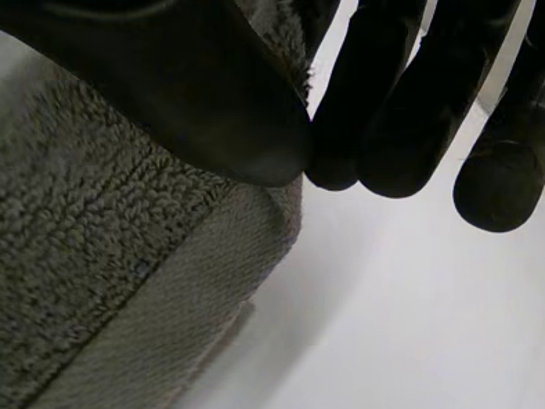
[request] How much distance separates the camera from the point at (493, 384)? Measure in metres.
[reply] 0.300 metres.
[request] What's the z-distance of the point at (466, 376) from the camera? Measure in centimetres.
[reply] 28.9 centimetres.
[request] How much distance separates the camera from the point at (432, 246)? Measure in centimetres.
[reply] 33.7 centimetres.
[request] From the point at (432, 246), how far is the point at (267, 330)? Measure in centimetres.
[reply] 16.0 centimetres.
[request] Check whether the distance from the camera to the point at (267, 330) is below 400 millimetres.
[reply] Yes.
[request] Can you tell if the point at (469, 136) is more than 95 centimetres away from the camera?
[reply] No.
